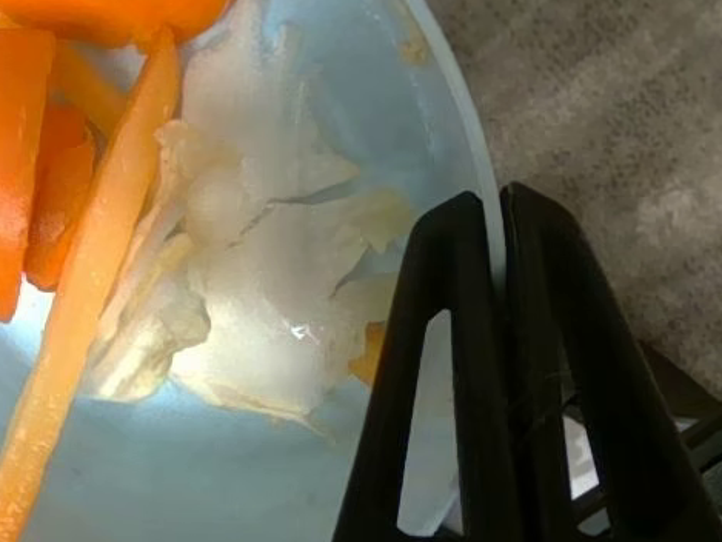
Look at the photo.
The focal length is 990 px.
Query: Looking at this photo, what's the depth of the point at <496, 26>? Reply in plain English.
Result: The distance from the camera to the point at <496, 26> is 68.3 centimeters.
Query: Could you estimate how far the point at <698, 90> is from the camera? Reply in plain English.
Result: The estimated depth of the point at <698, 90> from the camera is 67.7 centimeters.
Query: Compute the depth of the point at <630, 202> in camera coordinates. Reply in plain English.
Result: The camera is separated from the point at <630, 202> by 71.3 centimeters.
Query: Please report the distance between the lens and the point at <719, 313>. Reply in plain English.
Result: Measured from the camera, the point at <719, 313> is 73.4 centimeters away.
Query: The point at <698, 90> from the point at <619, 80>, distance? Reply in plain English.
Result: The distance of the point at <698, 90> from the point at <619, 80> is about 5.5 centimeters.
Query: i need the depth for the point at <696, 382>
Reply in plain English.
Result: From the lens, the point at <696, 382> is about 75.1 centimeters away.
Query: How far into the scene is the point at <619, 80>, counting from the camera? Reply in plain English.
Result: The distance from the camera to the point at <619, 80> is 68.3 centimeters.
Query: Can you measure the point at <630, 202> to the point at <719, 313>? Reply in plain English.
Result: The real-world distance between the point at <630, 202> and the point at <719, 313> is approximately 11.2 centimeters.
